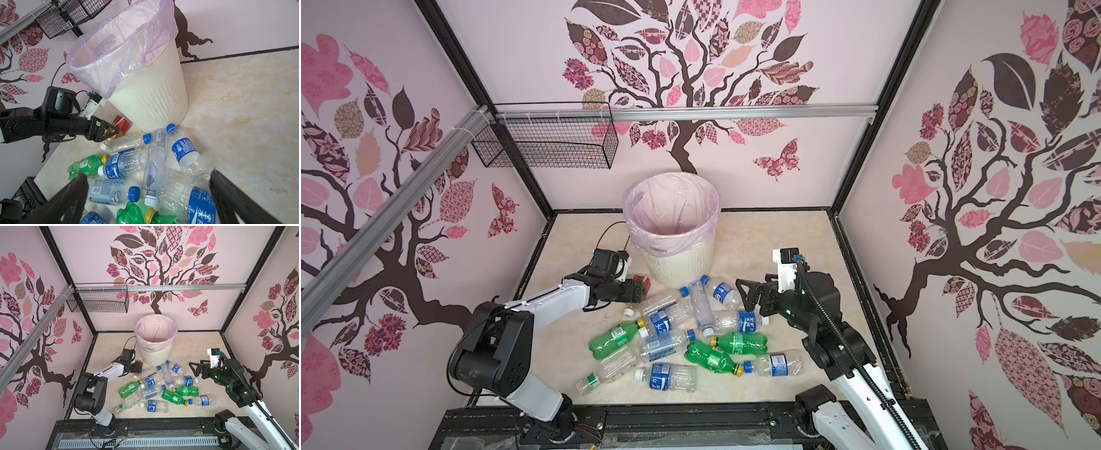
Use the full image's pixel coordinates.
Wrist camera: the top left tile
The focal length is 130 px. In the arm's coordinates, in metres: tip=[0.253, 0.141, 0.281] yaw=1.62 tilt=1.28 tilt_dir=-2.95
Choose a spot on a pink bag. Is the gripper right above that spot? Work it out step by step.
Pink bag: at (129, 38)
Spot straight below the gripper: (195, 213)
Gap right in the image: about -0.011 m
Gap up in the image: about 0.184 m
Image right, in the arm's axes = (cos(yaw), sin(yaw)) = (cos(1.62), sin(1.62)) = (-0.049, 0.999)
Image up, in the arm's axes = (-sin(yaw), cos(yaw)) = (-0.999, -0.049)
Move = gap right * image right + gap up * image up = -0.011 * (-0.049, 0.999) + 0.184 * (-0.999, -0.049) = (-0.183, -0.020) m
New position = tip + move = (0.253, 0.141) + (-0.183, -0.020) = (0.070, 0.121) m
Length of the move = sqrt((-0.183)^2 + (-0.020)^2) = 0.184 m
Lined up (within 0.02 m)? 0.184 >= 0.02, so no
